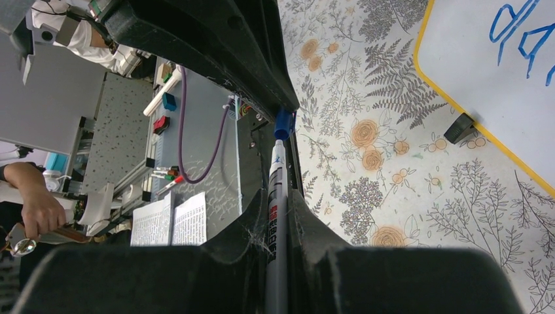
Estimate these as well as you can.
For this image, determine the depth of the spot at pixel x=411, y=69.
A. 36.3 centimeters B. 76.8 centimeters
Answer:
A.
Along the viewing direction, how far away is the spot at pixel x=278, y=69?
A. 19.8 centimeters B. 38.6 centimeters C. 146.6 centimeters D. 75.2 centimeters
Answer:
A.
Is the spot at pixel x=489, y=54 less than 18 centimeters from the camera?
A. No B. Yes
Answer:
A.
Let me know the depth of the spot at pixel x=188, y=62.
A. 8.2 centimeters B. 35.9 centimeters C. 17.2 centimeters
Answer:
C.
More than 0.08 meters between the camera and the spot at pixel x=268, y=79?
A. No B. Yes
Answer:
B.
